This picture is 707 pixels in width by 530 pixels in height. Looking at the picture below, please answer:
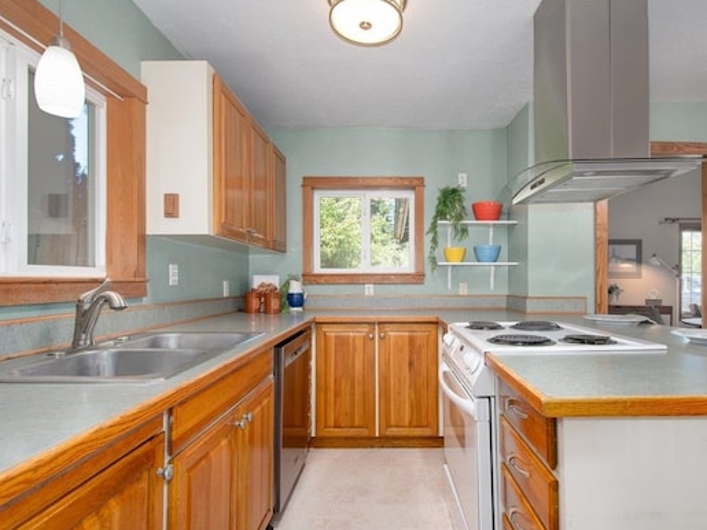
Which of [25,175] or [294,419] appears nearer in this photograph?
[25,175]

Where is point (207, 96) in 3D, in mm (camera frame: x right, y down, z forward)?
(-673, -785, 1996)

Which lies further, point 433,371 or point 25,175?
point 433,371

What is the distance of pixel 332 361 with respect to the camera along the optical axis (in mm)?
2880

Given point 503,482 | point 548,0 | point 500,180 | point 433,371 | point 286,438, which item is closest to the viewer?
point 503,482

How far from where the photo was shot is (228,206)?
84.5 inches

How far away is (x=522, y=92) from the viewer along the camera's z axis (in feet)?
8.86

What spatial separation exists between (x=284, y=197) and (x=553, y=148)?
2183 mm

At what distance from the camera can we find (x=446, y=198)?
3.25 metres

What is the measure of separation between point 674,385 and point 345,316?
2.12 m

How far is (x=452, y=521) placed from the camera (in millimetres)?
1959

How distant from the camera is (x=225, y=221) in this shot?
2097 mm

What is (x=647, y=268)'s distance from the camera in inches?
218

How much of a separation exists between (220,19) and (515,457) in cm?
221

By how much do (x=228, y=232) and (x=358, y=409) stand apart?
151 centimetres

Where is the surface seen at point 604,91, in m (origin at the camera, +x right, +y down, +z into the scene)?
(1.00, -0.69, 1.59)

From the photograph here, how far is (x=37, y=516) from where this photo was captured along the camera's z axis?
660 mm

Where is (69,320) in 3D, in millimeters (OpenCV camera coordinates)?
(-1003, 196, 1573)

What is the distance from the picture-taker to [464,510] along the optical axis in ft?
5.35

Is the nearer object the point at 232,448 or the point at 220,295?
the point at 232,448

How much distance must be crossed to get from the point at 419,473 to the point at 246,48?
261cm

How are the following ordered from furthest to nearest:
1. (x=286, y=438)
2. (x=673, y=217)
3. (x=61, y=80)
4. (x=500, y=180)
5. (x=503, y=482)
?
(x=673, y=217), (x=500, y=180), (x=286, y=438), (x=503, y=482), (x=61, y=80)

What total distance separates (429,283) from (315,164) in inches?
53.0
